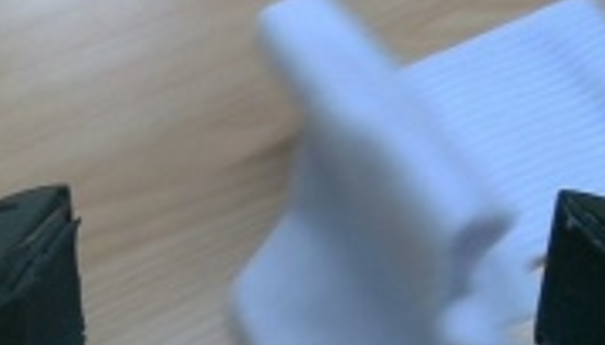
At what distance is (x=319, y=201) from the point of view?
190mm

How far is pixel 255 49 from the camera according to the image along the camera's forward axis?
8.99 inches

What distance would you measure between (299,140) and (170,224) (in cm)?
4.3

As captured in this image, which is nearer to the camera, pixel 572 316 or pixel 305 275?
pixel 572 316

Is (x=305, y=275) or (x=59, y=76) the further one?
(x=59, y=76)

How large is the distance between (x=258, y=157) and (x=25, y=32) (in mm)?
85

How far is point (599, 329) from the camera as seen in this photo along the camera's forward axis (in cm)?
9.7

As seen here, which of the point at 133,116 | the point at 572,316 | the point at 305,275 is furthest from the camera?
the point at 133,116

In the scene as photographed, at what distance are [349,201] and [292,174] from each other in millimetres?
26

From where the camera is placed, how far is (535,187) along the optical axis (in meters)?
0.194

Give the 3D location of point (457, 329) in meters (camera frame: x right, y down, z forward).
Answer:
(0.035, 0.036, 0.166)

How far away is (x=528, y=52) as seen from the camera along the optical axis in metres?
0.222

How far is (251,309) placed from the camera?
0.578ft

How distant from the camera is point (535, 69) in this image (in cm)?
21.8

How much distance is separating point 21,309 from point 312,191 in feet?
0.382

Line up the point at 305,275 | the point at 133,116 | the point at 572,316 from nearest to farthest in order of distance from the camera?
the point at 572,316 → the point at 305,275 → the point at 133,116

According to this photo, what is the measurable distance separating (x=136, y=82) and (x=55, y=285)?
0.433 feet

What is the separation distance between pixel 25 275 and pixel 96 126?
126mm

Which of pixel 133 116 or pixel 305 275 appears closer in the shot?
pixel 305 275

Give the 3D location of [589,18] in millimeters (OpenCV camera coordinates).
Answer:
(85, -45, 230)

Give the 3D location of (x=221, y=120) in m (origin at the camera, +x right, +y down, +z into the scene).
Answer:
(-0.023, -0.014, 0.211)

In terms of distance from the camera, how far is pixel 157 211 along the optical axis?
191mm

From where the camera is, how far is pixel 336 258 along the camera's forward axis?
0.605 feet
